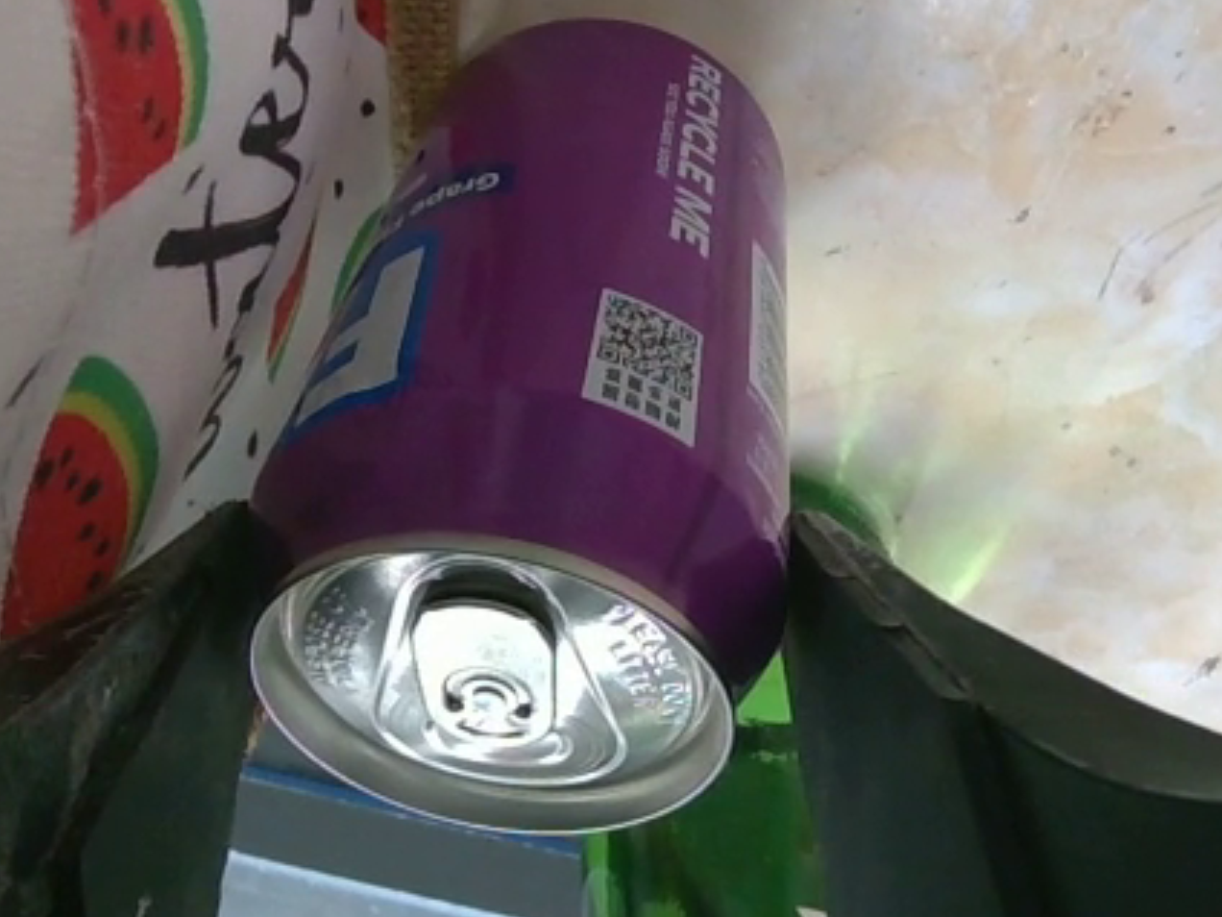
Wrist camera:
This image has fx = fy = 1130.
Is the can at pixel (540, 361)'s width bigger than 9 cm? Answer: No.
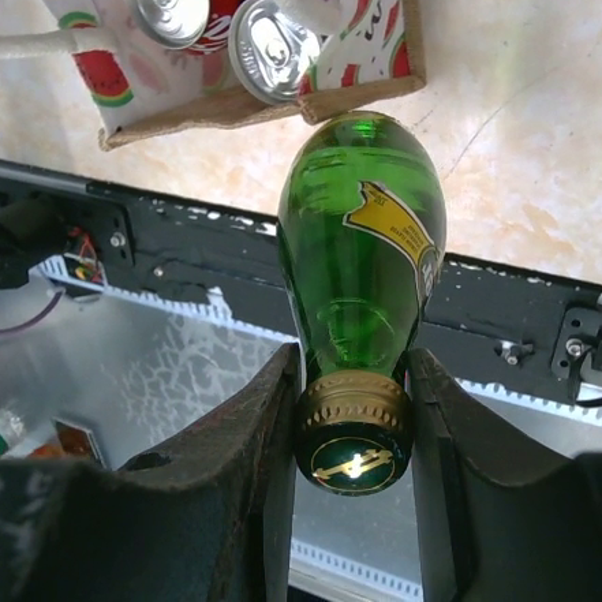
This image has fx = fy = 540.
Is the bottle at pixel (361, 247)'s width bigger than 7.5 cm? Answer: No.
